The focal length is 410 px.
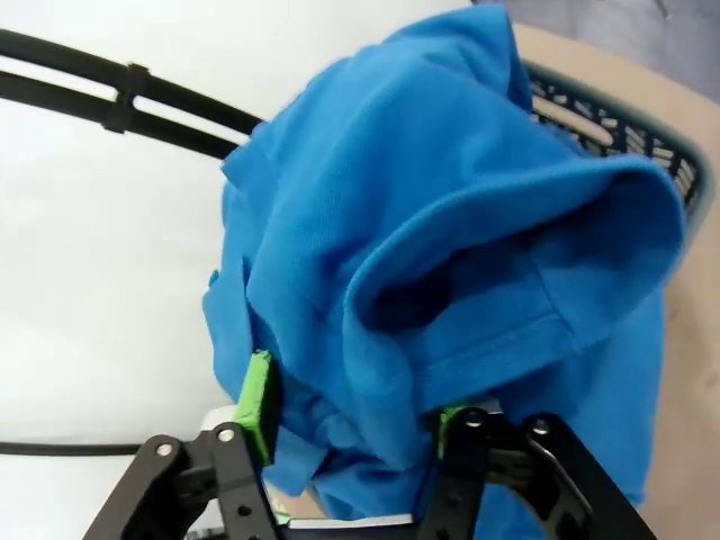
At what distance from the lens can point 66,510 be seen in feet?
2.228

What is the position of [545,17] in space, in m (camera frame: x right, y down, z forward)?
(0.679, -0.977, 1.211)

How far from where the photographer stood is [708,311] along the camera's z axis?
0.686 feet

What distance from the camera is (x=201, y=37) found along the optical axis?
596mm

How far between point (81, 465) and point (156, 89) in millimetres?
873

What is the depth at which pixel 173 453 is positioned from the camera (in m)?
0.089

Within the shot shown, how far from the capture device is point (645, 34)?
3.157 ft

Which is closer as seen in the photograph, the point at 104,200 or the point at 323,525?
the point at 323,525

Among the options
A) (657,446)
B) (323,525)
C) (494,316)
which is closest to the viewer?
(323,525)

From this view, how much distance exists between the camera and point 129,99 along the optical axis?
1.029ft

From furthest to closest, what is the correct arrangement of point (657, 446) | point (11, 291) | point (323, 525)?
point (11, 291) > point (657, 446) > point (323, 525)

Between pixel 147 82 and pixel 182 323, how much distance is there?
538mm

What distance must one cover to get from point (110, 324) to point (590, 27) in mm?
1660

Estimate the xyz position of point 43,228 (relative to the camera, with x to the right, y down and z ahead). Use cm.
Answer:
(-50.9, -7.6, 50.1)

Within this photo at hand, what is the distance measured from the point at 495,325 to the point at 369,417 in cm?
4.2

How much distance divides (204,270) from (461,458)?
28.34 inches

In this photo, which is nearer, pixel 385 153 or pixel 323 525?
pixel 323 525

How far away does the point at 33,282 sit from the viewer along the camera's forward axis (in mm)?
524

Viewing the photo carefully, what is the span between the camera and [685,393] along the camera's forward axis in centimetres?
21.0

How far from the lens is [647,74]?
0.250m

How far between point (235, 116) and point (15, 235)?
1.396 feet

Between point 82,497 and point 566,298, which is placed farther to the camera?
point 82,497

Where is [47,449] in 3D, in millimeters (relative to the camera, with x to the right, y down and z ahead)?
(-714, 388, 659)
